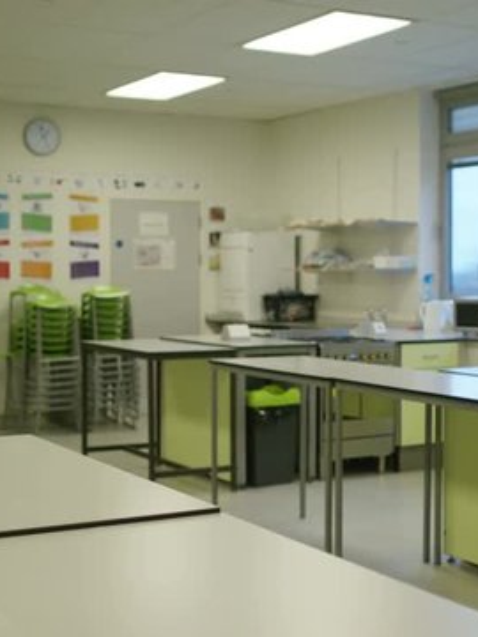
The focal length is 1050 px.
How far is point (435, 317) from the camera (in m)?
7.844
